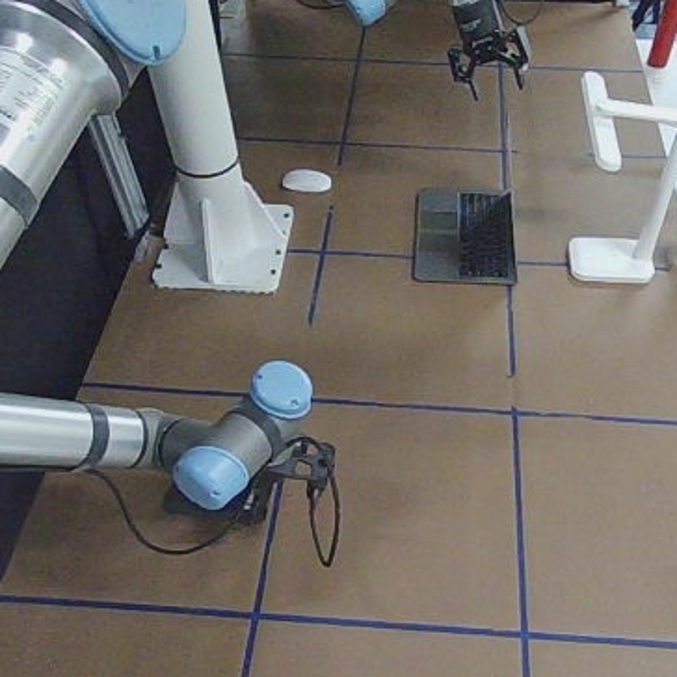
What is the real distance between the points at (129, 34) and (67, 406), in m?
0.383
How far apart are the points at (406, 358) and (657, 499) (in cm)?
51.2
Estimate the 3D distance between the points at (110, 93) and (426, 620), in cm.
77.6
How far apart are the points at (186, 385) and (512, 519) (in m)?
0.636
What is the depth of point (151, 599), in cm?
103.7
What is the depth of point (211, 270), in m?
1.407
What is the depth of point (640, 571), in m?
1.064
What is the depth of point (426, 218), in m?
1.535
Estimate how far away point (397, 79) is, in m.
1.887
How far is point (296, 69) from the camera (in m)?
1.916
